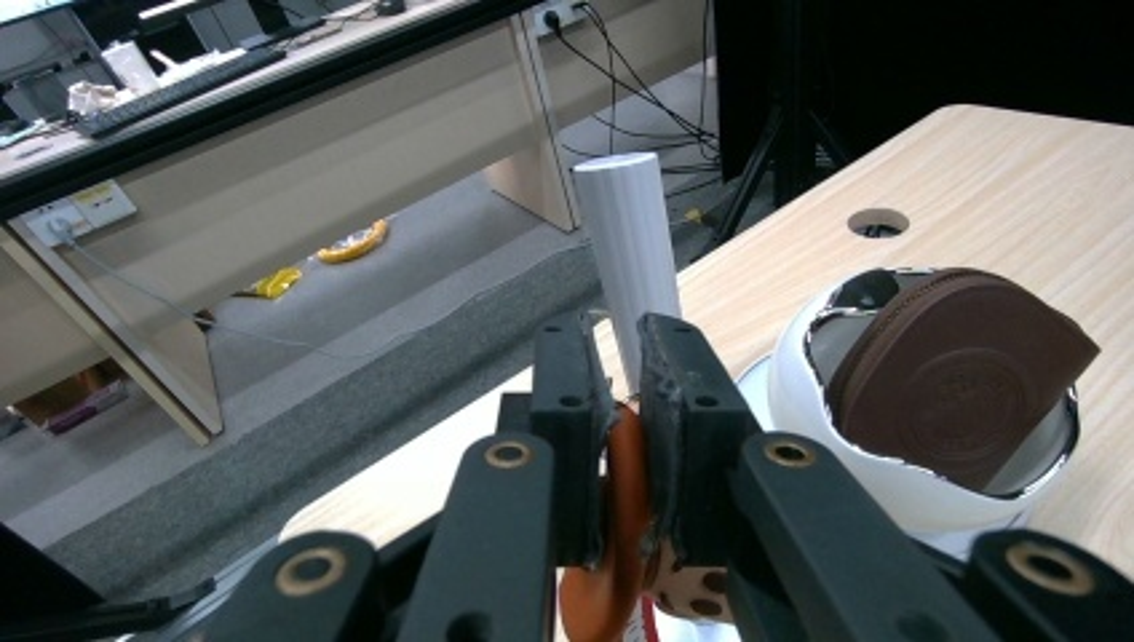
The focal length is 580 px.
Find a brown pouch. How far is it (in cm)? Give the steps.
Pixel: (966, 359)
Edges: (878, 313), (1027, 435)
Size in pixels = √((1027 - 878)² + (435 - 313)²) = 193 px
Physical size ≈ 8.5 cm
Distance from the camera = focal length × physical size / size in pixels = 580 × 8.5 / 193 = 25.5 cm
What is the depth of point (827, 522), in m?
0.059
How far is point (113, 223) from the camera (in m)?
1.270
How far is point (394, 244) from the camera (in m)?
2.142
